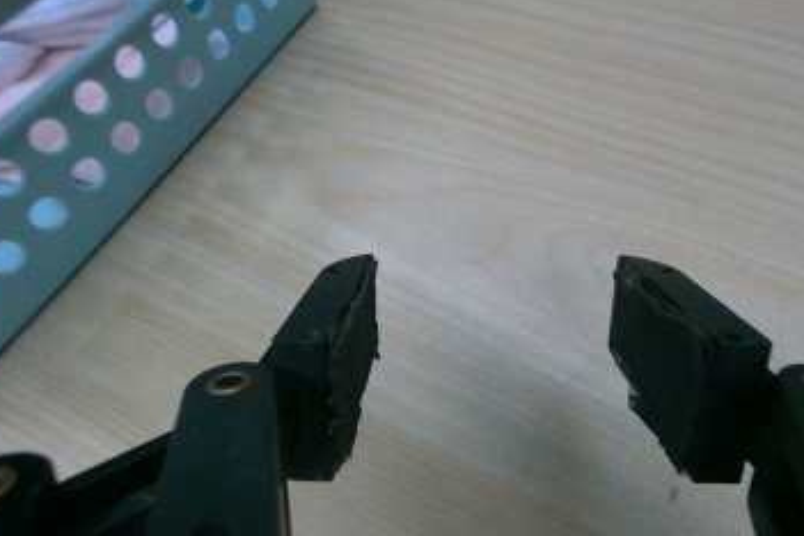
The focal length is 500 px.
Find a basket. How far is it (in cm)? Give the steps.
Location: (67, 163)
Edges: (37, 92), (146, 191)
Apparent size = √((146 - 37)² + (191 - 92)²) = 147 px
Real size ≈ 4.2 cm
Depth = focal length × real size / apparent size = 500 × 4.2 / 147 = 14.3 cm
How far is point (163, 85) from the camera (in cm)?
15.3
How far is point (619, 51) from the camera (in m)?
0.190
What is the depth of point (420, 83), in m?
0.186
